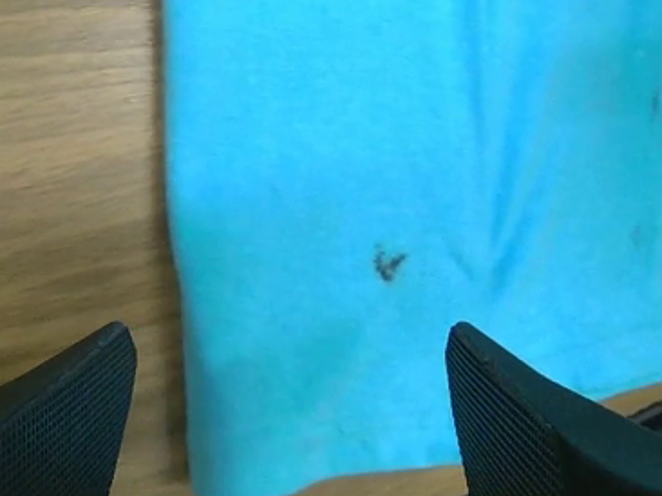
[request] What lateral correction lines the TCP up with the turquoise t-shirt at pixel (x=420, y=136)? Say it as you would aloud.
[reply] Right by forty millimetres.
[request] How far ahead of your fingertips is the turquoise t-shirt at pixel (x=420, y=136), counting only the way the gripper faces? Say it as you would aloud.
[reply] Ninety-five millimetres.
